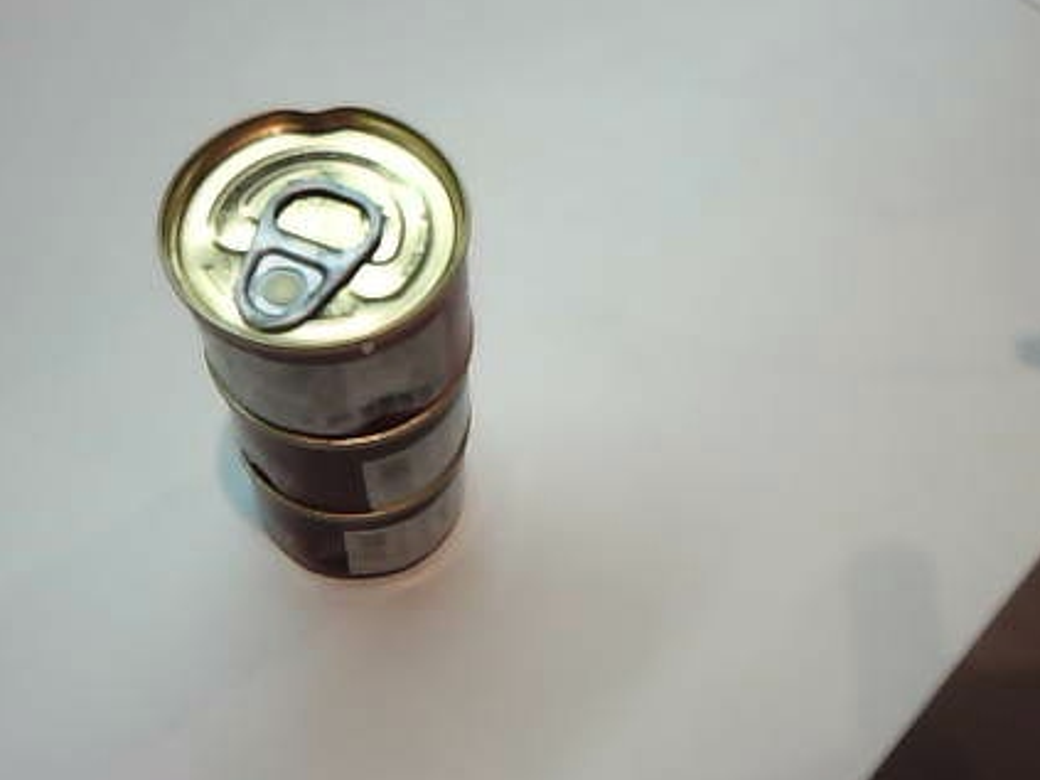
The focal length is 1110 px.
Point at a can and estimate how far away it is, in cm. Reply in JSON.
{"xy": [315, 230], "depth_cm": 19.9}
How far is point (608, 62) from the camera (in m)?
0.385
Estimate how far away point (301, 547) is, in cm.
26.6
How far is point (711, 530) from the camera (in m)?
0.293
